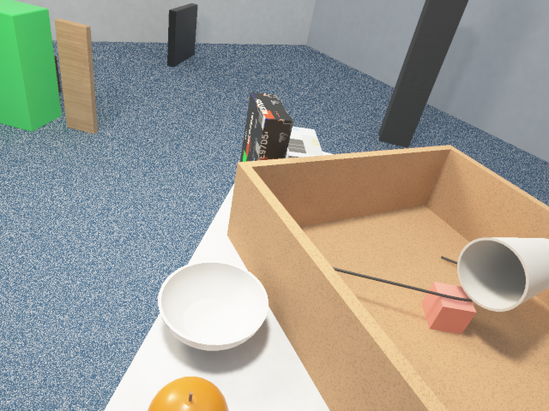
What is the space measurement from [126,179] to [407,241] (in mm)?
1405

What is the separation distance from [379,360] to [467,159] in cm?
45.8

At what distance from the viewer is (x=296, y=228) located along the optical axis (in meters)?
0.420

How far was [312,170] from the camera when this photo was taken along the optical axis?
1.845 ft

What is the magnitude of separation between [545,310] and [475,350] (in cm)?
16.5

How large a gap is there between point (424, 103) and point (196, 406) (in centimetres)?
245.6

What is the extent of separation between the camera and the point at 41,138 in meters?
1.895

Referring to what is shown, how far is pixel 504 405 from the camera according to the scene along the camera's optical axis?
1.401 ft

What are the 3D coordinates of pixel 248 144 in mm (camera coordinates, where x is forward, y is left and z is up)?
(616, 40, 94)

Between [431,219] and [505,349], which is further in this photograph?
[431,219]

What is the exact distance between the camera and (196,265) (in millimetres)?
465

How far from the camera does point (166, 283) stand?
43.4cm

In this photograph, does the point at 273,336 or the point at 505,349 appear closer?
the point at 273,336

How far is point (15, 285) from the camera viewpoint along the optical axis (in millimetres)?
1194

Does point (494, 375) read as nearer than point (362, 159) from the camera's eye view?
Yes

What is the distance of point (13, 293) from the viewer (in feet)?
3.843

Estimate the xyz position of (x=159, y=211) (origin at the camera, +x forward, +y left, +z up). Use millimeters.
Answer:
(1608, 456, -22)
